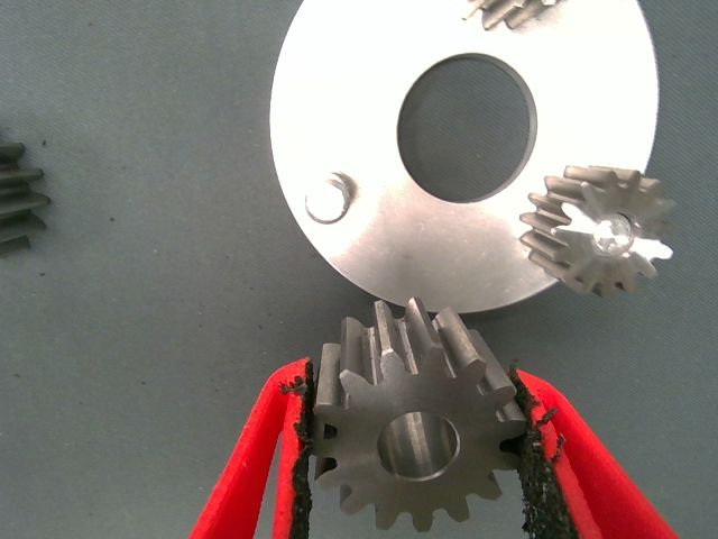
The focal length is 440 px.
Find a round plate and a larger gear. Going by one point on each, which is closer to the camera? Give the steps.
Round plate: at (352, 58), depth ~ 15.3 cm
Larger gear: at (417, 410), depth ~ 8.1 cm
Depths: 8.1 < 15.3
Closer: larger gear
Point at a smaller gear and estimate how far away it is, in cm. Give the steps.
Location: (599, 225)
Opposite edges: (593, 291), (601, 167)
Size in the image = sqrt((601 - 593)**2 + (291 - 167)**2) = 124 px
Real size ~ 4.2 cm
Distance = focal length * real size / size in the image = 440 * 4.2 / 124 = 14.9 cm
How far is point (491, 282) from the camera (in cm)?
17.9
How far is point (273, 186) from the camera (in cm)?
16.9
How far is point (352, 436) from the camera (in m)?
0.082
